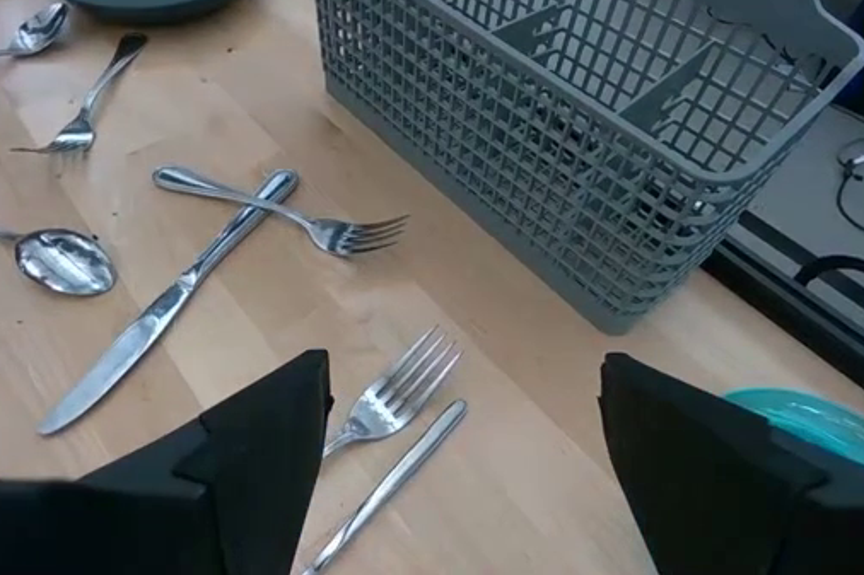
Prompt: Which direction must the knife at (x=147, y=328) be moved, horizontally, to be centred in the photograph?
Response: Right

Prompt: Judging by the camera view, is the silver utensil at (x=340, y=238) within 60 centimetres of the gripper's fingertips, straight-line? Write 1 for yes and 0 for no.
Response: 1

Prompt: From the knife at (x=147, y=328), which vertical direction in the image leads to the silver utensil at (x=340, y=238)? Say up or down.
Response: Up

